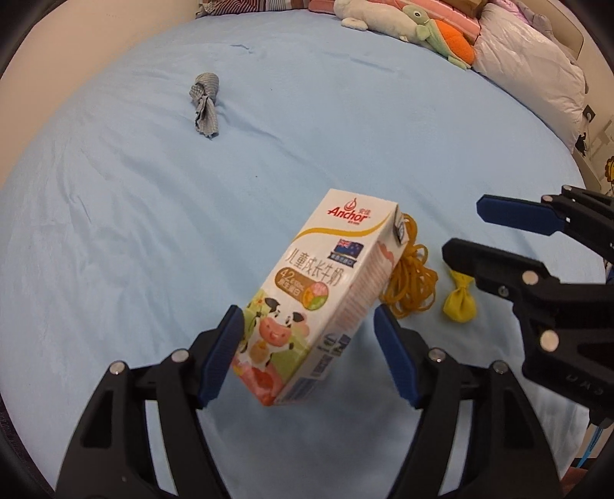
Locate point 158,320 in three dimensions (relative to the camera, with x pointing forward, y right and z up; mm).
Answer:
(140, -108, -51)

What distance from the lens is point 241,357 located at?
0.347ft

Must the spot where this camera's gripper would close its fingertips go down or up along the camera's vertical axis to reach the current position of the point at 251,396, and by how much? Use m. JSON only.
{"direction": "down", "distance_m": 0.058}

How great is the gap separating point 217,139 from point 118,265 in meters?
0.153

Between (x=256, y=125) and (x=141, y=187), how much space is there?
133 mm

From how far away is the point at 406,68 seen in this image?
31.7 centimetres

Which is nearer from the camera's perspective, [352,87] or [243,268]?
[243,268]

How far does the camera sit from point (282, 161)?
196 millimetres

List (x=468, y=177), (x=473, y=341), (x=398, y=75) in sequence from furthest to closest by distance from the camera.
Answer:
(x=398, y=75), (x=468, y=177), (x=473, y=341)

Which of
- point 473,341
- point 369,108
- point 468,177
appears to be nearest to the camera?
point 473,341

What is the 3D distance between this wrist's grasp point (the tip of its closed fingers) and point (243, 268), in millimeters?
57

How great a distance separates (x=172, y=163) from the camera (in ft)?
0.636

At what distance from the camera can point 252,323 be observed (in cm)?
11.2

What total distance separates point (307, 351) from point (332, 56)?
434mm

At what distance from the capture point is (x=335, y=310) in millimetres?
100

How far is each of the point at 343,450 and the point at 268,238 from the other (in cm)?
16.0

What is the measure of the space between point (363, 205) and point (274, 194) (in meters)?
0.083

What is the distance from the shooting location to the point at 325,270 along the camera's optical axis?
11.0 centimetres

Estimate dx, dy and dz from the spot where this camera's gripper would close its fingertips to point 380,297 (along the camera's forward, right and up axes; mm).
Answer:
(18, 48, 3)

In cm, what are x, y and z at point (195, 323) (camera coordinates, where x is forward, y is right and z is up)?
(14.2, -7.7, -5.0)

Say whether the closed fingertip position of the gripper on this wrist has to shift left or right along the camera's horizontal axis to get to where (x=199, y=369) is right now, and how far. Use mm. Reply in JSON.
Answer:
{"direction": "left", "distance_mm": 37}

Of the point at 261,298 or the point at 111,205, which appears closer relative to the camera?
the point at 261,298

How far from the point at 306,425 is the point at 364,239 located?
4.75 inches

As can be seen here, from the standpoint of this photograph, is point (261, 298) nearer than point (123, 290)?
Yes

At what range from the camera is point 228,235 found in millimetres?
167

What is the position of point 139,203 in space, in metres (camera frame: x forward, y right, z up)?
(0.176, -0.158, 0.043)

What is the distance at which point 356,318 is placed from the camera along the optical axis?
112mm
